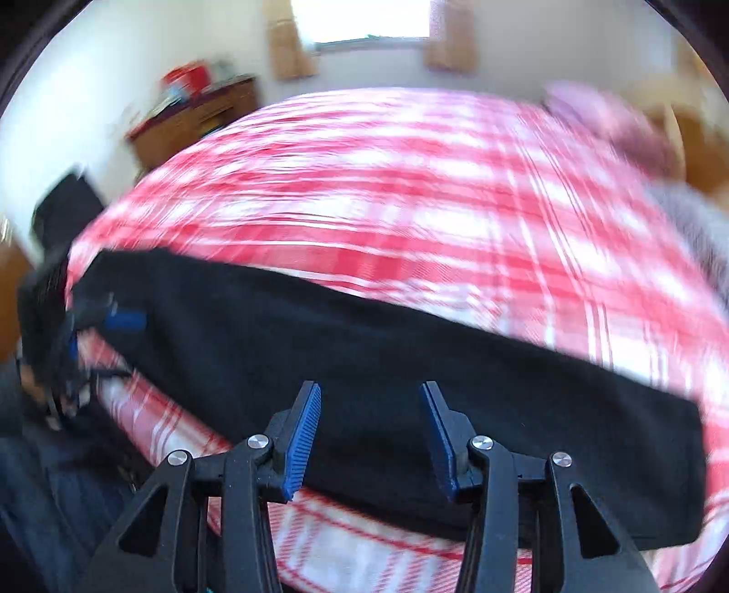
Q: distance from camera to the spot at pixel [586, 348], in centimeters?
A: 16.6 centimetres
Q: Determine whether the spot at pixel [410, 344] is positioned at a distance of less than 8 centimetres from the camera.
A: no
Q: What's the as-the-crow-flies distance from the spot at pixel [410, 344] to the spot at pixel [486, 417], in centimeters?
A: 6.8 centimetres
Q: Range to the spot at pixel [224, 250], in centimeters?
A: 28.1 centimetres
